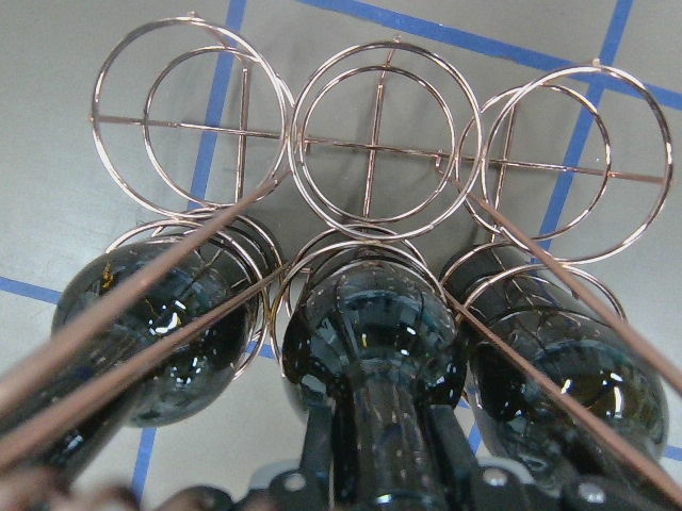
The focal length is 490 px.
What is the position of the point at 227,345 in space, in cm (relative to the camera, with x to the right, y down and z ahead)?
(-4.7, 3.6, 19.3)

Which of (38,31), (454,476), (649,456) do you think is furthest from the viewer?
(38,31)

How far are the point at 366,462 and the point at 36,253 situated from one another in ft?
1.055

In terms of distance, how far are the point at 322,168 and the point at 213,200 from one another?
0.255 feet

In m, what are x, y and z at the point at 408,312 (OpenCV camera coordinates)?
(0.022, 0.022, 0.178)

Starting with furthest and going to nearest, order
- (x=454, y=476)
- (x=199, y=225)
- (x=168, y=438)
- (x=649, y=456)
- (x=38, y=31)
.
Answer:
(x=168, y=438)
(x=38, y=31)
(x=199, y=225)
(x=649, y=456)
(x=454, y=476)

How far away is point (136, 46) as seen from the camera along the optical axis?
31.7 centimetres

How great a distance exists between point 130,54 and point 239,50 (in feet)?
0.238

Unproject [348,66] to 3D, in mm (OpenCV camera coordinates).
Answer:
(1, -120, 318)

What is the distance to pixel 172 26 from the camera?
31.5 cm

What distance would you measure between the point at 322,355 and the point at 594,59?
0.271 meters

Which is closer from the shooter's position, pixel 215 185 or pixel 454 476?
pixel 454 476

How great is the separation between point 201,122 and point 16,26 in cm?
13.3

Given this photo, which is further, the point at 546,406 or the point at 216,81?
the point at 216,81

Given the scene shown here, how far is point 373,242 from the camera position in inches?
9.09

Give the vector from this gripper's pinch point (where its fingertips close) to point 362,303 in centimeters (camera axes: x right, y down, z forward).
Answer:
(-0.5, -4.1, 2.1)

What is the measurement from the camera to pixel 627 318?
349mm

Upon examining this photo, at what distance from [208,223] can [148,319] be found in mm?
76

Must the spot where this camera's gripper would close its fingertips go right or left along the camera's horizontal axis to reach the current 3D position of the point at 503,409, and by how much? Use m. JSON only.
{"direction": "right", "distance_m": 0.052}

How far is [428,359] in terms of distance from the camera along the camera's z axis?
0.172m

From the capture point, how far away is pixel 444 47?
315 millimetres

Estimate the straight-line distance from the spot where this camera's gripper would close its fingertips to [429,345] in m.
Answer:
0.036

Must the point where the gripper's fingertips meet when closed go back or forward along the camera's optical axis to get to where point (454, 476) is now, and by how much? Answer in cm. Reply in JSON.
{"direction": "back", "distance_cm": 4.1}

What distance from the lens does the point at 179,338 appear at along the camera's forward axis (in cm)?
17.1

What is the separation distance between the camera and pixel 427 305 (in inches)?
7.22

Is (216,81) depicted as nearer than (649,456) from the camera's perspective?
No

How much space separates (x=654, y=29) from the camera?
312 millimetres
